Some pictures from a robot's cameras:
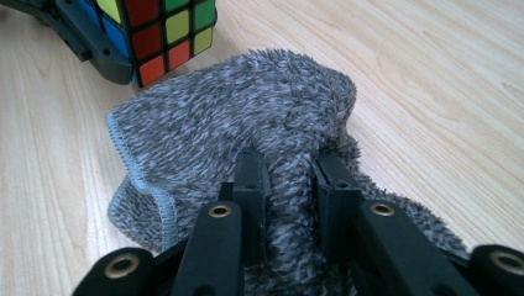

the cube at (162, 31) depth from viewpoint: 5.1 inches
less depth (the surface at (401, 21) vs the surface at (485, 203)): the surface at (485, 203)
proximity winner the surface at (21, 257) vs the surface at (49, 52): the surface at (21, 257)
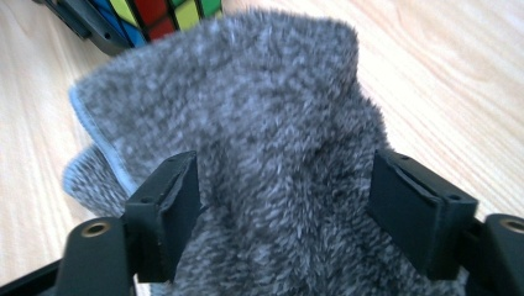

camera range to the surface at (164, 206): 2.6 inches
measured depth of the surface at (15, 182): 5.3 inches
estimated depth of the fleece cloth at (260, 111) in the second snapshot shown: 4.4 inches
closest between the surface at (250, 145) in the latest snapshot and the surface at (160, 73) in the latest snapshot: the surface at (250, 145) in the latest snapshot
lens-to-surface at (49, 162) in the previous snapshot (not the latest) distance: 6.2 inches
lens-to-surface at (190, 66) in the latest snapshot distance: 5.2 inches
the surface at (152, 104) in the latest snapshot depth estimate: 4.7 inches
